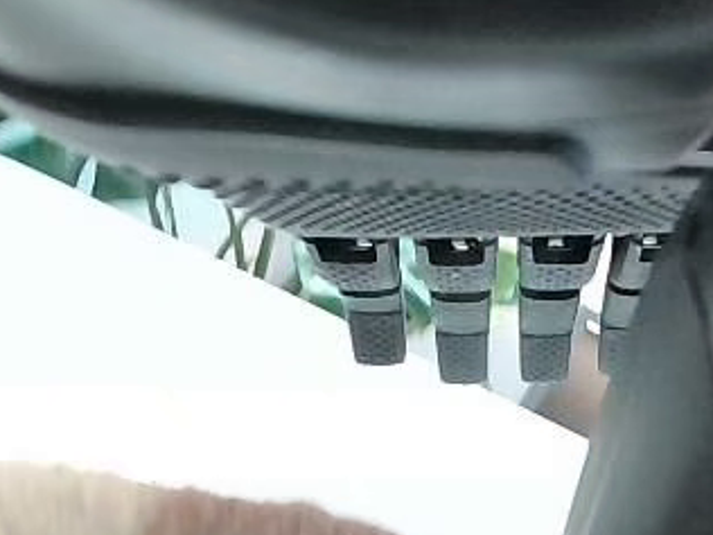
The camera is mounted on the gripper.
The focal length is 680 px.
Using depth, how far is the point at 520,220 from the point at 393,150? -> About 26 millimetres.
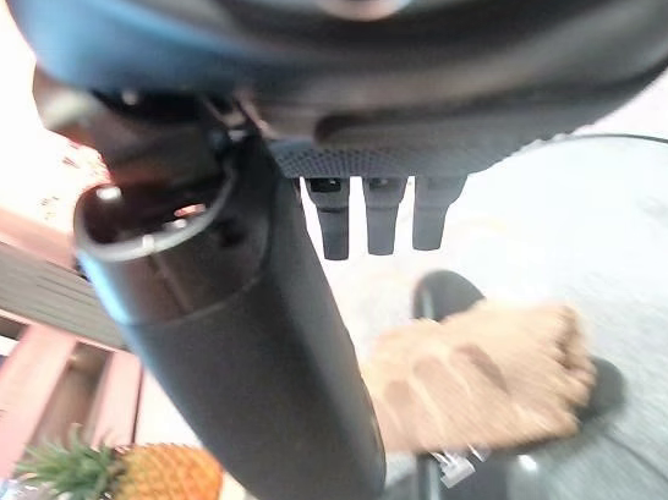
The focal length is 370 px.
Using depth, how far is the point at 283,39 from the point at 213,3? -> About 9 millimetres.
